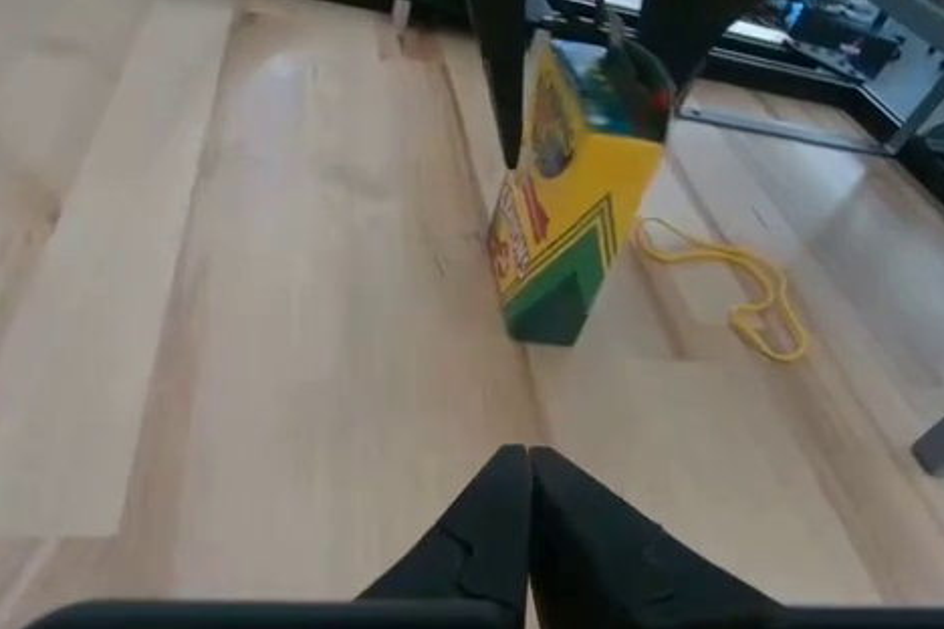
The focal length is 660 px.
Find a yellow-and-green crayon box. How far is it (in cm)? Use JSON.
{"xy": [575, 184], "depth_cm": 21.9}
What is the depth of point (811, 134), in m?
0.529
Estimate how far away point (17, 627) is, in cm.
15.9
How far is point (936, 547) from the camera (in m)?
0.255
